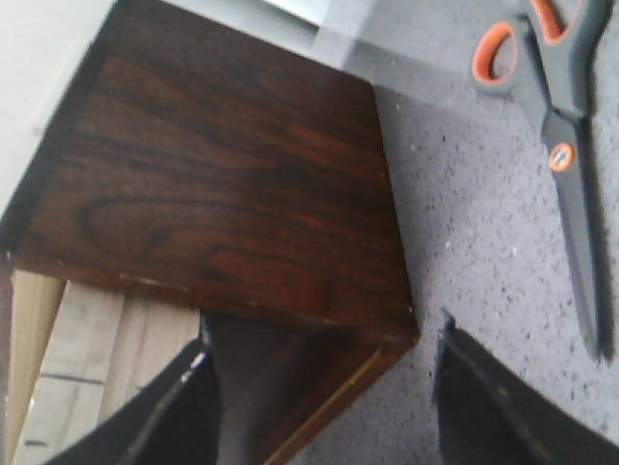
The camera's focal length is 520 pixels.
Estimate how far from the lens the scissors at pixel (558, 125) is. Give it in centimetres. Round it. Leave out the unit.
20
Report the point-to-point distance between pixel (524, 315) and the chest at pixel (221, 166). Give it in centimetres. Round it. Leave out the unit.
18
Quick check: how far is the counter at pixel (467, 253) from the scissors at pixel (558, 125) in centimetres? Round it. Leave out the unit.
7
Could you check which is nearer to the camera, the chest at pixel (221, 166) or pixel (64, 14)?
chest at pixel (221, 166)
Estimate the distance from the camera to the counter at pixel (467, 253). Give it in centimetres. Round it. Leave out the unit.
25
